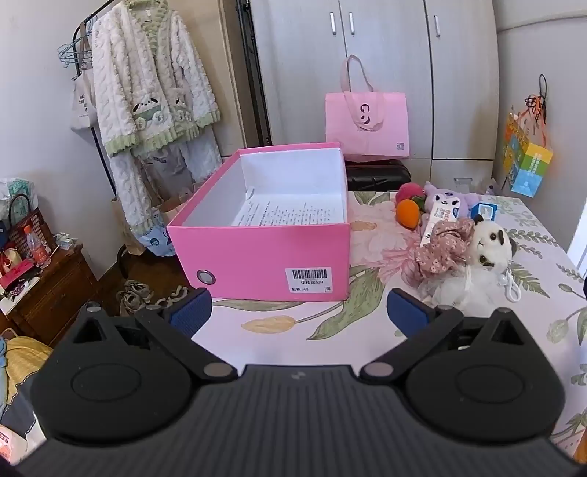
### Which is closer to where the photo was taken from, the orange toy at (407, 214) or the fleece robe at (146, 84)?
The orange toy

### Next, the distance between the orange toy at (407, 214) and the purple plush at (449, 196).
8 cm

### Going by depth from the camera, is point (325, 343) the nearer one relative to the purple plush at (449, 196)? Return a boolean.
True

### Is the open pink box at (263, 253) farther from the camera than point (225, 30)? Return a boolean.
False

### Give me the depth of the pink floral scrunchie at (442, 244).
26 cm

